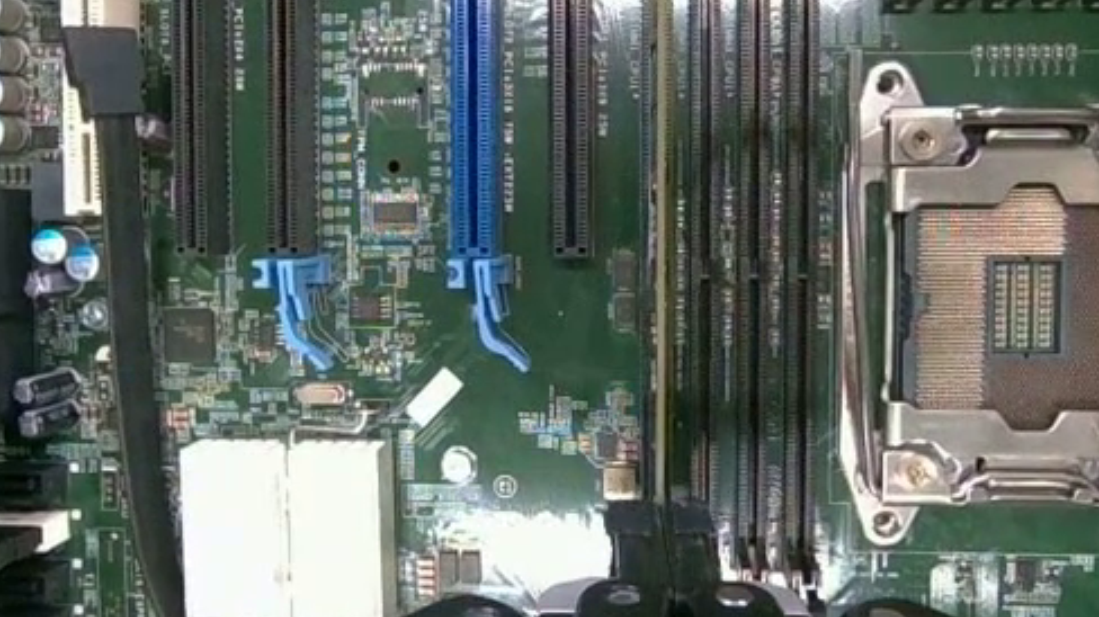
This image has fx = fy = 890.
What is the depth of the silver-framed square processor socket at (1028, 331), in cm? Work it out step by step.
Actual size ≈ 8.2 cm
Edge pixels: (1028, 109), (1028, 501)
Size in pixels = 501 - 109 = 392 px
Depth = focal length · actual size / size in pixels = 890 · 8.2 / 392 = 18.6 cm
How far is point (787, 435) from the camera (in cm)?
18.9
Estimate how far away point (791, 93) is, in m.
0.19
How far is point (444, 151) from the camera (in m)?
0.19
